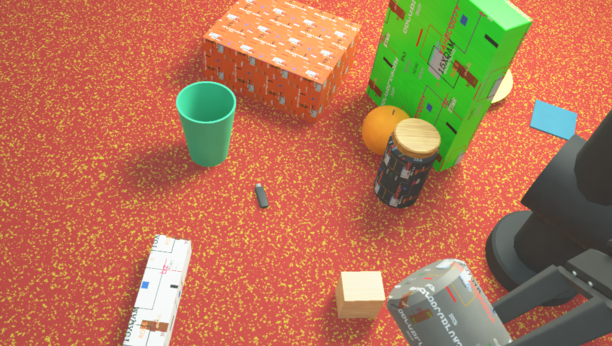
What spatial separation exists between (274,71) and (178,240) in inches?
12.75

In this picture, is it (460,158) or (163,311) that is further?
(460,158)

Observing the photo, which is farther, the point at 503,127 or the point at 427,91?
the point at 503,127

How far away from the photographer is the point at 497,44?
0.700 meters

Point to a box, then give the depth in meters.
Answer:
(281,54), 0.905 meters

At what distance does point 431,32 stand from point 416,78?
87 mm

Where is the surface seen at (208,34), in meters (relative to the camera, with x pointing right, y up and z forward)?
(-0.162, 0.229, 0.916)

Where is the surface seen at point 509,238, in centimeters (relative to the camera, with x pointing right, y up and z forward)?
(29.3, -9.5, 79.6)

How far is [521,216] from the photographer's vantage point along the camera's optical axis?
823 mm

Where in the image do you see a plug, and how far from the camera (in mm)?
(261, 196), 831 mm

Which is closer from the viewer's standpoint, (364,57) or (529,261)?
(529,261)

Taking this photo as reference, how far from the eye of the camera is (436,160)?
0.897m

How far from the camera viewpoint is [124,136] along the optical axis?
883mm

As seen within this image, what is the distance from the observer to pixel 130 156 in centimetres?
86.0

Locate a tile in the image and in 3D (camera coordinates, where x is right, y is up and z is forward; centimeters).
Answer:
(553,120), at (45.3, 9.6, 100.8)

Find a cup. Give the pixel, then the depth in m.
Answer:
[207,108], 0.851 m

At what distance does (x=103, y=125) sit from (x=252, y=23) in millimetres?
301

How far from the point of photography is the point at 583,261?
452mm

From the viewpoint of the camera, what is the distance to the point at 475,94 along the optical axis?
76.7cm

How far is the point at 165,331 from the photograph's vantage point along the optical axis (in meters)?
0.658

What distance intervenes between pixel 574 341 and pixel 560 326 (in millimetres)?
14
